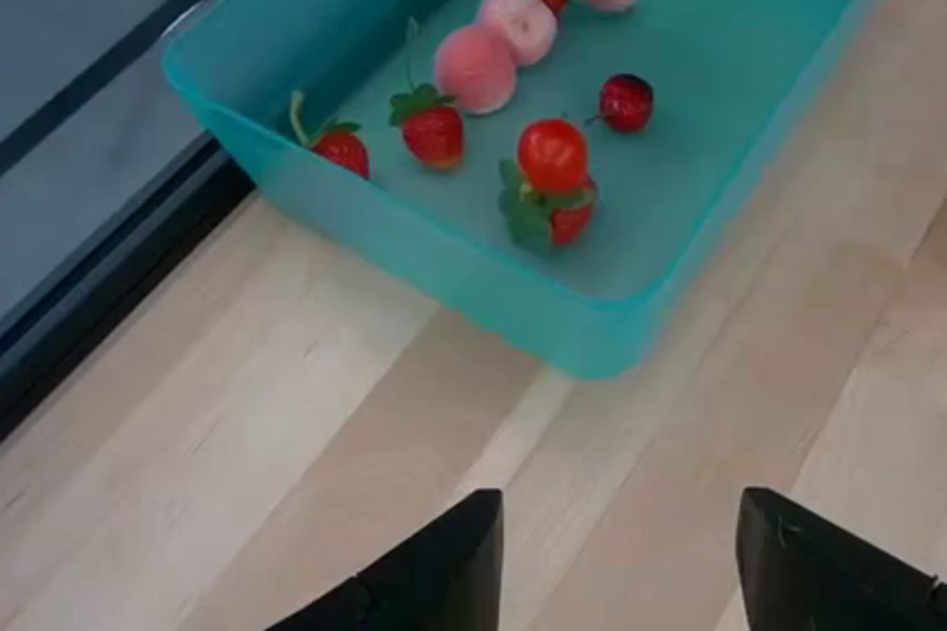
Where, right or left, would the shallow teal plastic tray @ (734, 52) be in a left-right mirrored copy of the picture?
left
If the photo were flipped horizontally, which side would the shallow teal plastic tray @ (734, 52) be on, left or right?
left
